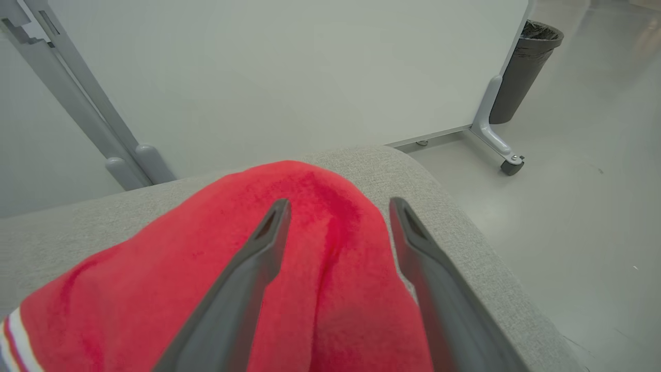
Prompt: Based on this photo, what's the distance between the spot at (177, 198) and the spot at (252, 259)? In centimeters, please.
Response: That's roughly 19.0 cm.

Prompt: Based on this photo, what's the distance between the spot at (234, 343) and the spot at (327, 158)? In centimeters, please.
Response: That's roughly 23.0 cm.

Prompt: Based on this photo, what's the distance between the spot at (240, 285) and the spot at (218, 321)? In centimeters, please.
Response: That's roughly 1.1 cm.

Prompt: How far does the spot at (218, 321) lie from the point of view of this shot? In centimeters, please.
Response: 6.2 cm.

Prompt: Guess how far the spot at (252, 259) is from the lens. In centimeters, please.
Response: 8.0 cm or so.

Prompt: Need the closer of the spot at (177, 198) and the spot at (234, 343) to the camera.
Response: The spot at (234, 343).

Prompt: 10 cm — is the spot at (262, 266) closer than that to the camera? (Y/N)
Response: Y.

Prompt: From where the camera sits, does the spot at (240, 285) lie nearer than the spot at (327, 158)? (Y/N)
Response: Y.

